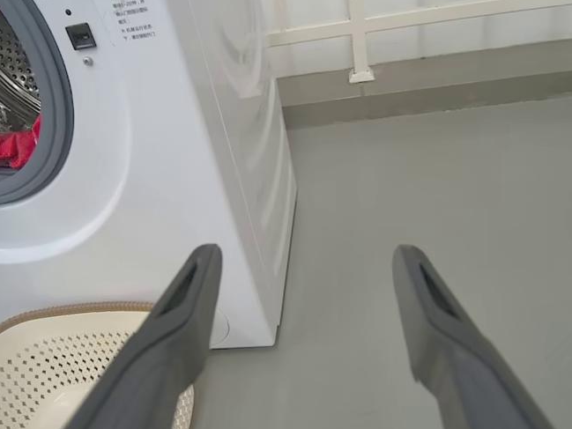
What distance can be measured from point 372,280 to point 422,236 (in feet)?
0.421

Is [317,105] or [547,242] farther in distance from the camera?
[317,105]

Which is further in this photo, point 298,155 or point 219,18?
point 298,155

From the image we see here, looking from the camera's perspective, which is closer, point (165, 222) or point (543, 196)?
point (165, 222)

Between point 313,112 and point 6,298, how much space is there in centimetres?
77.0

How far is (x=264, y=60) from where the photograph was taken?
0.673 m

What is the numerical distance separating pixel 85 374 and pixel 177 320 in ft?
2.089

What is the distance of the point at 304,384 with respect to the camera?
0.568 m

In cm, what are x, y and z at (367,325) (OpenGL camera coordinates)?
(11.3, -15.5, -61.9)

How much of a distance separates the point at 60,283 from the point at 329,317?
362mm

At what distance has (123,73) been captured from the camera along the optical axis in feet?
1.233

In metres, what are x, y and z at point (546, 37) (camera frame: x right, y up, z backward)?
(0.696, 0.474, -1.122)

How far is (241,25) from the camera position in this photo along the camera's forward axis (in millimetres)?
556

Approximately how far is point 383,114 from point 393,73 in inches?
5.80

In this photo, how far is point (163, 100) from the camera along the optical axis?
388 mm

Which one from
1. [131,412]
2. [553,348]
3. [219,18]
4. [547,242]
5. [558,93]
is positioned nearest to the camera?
[131,412]

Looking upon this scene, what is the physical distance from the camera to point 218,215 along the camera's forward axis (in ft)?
1.519

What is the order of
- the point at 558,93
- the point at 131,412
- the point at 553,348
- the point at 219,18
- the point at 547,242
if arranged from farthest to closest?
the point at 558,93
the point at 547,242
the point at 553,348
the point at 219,18
the point at 131,412

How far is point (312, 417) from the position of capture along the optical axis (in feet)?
1.737

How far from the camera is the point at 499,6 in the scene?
1.026 metres

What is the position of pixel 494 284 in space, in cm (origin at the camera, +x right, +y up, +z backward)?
(29.8, -10.1, -62.9)

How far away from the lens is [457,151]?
0.914m

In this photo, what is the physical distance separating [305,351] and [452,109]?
0.753 metres
